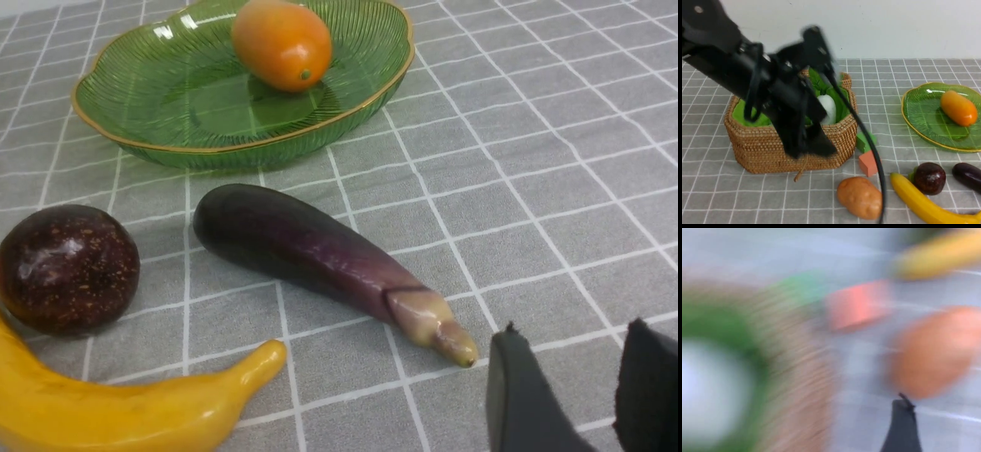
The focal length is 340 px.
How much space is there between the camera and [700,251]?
0.401 m

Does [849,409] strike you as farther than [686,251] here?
No

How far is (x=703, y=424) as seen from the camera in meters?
0.251

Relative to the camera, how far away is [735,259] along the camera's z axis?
0.390 metres

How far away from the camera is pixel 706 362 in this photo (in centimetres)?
24.8

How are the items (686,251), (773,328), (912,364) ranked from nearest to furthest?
(773,328)
(912,364)
(686,251)

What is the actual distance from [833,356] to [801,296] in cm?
6.5

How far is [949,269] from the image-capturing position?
1.035ft

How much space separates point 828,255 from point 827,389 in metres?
0.147

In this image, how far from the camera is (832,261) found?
370 millimetres

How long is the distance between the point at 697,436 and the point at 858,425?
0.445ft

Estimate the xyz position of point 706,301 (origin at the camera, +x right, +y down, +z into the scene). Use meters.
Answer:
(-0.086, -0.027, 0.247)

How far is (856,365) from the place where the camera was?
1.096 feet

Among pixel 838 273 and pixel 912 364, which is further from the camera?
pixel 838 273

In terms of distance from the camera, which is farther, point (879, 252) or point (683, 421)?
point (879, 252)

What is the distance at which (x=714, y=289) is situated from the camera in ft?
0.803

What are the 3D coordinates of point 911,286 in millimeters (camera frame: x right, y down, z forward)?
(83, -55, 347)

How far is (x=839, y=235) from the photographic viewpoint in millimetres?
378

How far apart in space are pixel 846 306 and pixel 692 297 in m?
0.127

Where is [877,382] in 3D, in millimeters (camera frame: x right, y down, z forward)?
(45, 41, 326)

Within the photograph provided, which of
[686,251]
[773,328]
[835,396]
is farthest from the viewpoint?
[686,251]

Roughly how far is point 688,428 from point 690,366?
45mm

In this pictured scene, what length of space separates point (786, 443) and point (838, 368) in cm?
13.0
